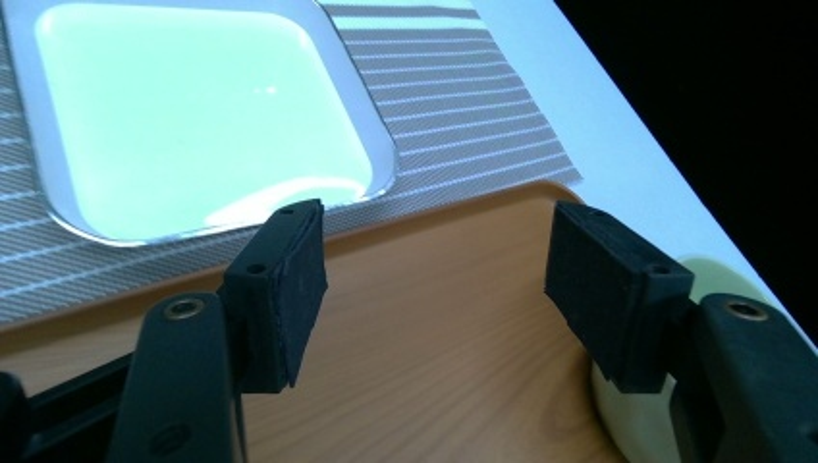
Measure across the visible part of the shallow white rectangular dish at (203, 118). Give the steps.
Physical span ≈ 16.1 cm
Edge pixels: (31, 131), (357, 71)
Span in pixels = √((357 − 31)² + (131 − 71)²) = 331 px
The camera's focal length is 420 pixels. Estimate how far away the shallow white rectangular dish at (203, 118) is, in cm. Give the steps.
Distance from the camera = focal length × physical span / span in pixels = 420 × 16.1 / 331 = 20.4 cm
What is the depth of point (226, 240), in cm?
17.9
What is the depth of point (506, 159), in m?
0.287
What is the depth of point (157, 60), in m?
0.205
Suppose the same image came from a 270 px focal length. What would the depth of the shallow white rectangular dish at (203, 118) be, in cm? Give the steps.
Distance from the camera = focal length × physical span / span in pixels = 270 × 16.1 / 331 = 13.1 cm
